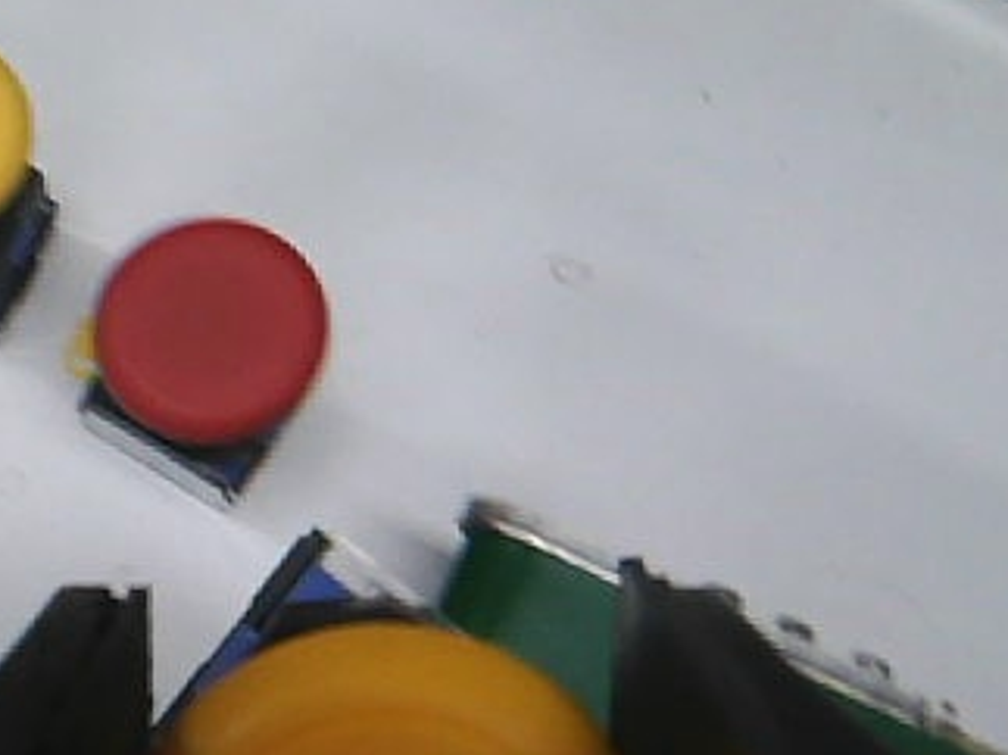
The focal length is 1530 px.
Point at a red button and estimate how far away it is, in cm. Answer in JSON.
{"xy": [210, 313], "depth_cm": 25.1}
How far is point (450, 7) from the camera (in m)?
0.35
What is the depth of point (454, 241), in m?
0.34
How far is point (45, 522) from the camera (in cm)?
31.0
